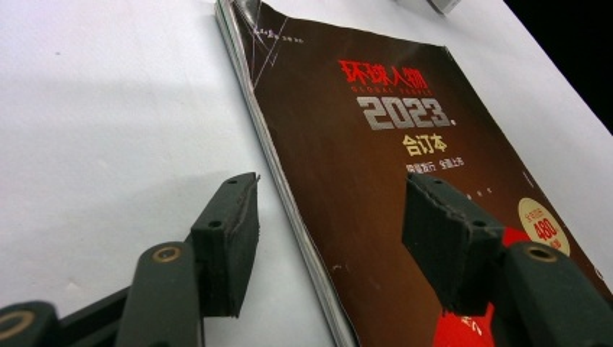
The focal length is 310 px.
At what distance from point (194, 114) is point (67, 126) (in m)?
0.04

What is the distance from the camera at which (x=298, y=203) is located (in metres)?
0.12

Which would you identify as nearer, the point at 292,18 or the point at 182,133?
the point at 182,133

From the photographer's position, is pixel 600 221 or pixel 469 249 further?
pixel 600 221

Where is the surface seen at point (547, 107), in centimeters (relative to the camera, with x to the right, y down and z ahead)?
(27.4, -7.5, 35.4)

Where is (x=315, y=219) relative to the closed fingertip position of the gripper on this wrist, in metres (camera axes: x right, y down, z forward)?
(-0.006, 0.011, 0.012)

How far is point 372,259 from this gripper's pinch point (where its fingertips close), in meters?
0.04

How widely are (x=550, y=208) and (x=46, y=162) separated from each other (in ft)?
0.96

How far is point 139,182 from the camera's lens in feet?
0.35

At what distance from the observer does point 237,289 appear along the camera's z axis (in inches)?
2.89

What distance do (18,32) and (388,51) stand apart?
0.658 feet

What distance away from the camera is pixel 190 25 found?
0.15m

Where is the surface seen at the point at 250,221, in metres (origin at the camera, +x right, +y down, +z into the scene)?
(-0.015, 0.013, 0.088)

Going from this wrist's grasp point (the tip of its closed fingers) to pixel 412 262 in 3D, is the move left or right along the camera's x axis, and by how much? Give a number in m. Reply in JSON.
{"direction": "right", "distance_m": 0.039}

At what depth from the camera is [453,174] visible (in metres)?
0.19

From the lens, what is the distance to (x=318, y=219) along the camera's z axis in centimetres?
12.6

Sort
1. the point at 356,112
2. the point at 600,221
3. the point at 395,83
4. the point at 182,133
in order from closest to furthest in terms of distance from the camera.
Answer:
the point at 182,133 < the point at 356,112 < the point at 395,83 < the point at 600,221

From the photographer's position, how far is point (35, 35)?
0.11 meters

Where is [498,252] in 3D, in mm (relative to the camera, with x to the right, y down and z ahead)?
(41, 17, 67)

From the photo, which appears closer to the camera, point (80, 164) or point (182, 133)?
point (80, 164)

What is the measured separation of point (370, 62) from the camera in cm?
20.5

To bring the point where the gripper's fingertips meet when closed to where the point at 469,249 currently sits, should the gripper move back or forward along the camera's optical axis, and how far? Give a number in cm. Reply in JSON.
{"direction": "back", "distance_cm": 4.6}

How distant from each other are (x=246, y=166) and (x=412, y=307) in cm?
9.0

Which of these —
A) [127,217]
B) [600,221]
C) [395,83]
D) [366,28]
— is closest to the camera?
[127,217]

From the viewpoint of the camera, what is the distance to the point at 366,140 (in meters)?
0.17

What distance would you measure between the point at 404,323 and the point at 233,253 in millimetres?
87

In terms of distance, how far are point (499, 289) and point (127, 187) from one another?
109 millimetres
